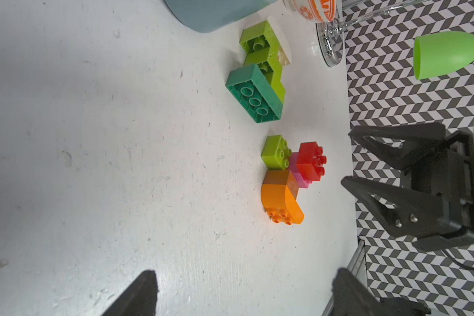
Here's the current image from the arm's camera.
Seen from the wrist camera, the lime green brick at pixel (275, 155) is offset from the fingertips by 1.9 inches to the right.
The fingertips would come level with the lime green brick at pixel (275, 155) after a forward move of 7.1 inches.
